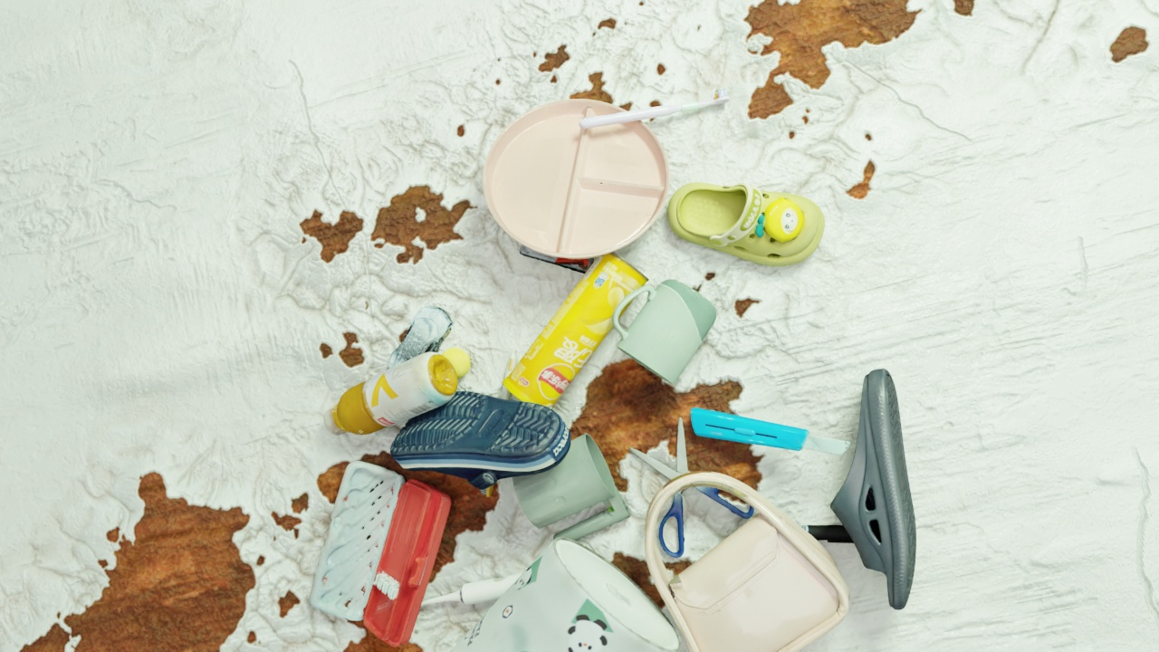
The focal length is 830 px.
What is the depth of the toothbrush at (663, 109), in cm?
103.3
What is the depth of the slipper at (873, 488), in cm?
95.9
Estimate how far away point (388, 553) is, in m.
1.028
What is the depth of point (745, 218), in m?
0.959
